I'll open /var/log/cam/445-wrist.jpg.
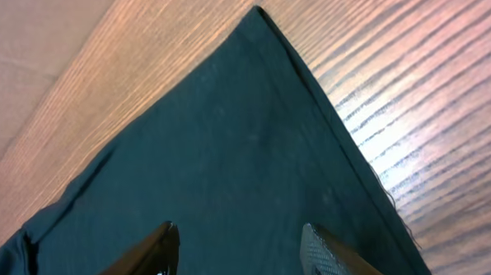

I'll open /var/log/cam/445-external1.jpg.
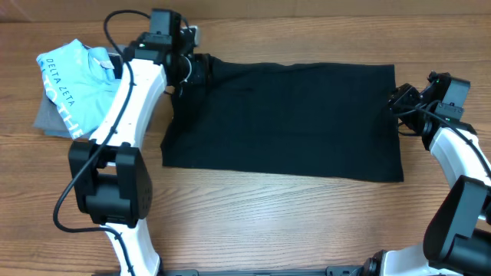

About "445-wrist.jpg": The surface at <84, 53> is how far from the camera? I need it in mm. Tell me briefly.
Close to 351 millimeters.
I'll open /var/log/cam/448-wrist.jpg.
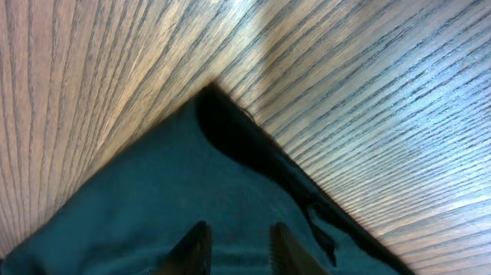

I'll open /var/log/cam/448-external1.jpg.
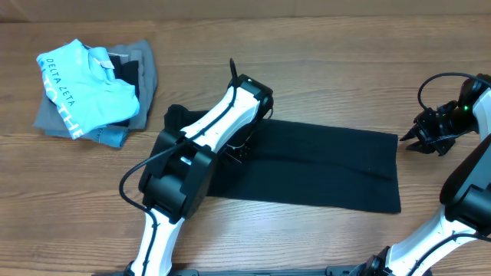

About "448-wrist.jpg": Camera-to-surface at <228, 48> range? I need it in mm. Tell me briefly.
I'd estimate 112 millimeters.
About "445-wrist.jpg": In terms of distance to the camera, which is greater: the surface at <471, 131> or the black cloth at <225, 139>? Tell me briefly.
The black cloth at <225, 139> is farther.
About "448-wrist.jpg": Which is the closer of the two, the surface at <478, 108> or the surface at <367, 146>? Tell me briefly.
The surface at <478, 108> is closer to the camera.
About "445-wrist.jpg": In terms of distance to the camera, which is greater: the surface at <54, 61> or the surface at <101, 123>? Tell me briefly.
Farther: the surface at <54, 61>
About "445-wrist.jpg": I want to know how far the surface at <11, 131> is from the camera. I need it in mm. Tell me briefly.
Somewhere near 415 millimeters.
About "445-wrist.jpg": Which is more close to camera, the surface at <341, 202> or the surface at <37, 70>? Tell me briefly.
The surface at <341, 202> is nearer.
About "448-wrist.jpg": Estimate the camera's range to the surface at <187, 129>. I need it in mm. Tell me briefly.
Close to 147 millimeters.
